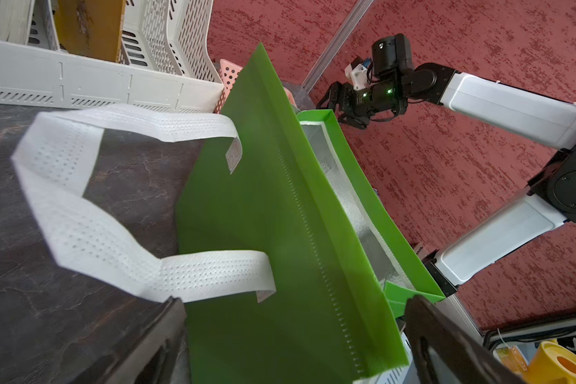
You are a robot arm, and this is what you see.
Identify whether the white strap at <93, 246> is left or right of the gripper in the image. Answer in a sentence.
In the photo, the white strap at <93, 246> is found to the left of the gripper.
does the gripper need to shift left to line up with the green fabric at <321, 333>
no
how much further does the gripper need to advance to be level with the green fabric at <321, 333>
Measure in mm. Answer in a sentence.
The approach depth from the fingertips to the green fabric at <321, 333> is about 12 mm.
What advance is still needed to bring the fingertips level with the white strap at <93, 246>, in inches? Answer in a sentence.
Along the tool axis, the white strap at <93, 246> sits beyond the tool tip by 0.3 in.
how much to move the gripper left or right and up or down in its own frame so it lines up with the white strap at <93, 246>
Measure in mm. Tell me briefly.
Move 81 mm to the left and 24 mm up.
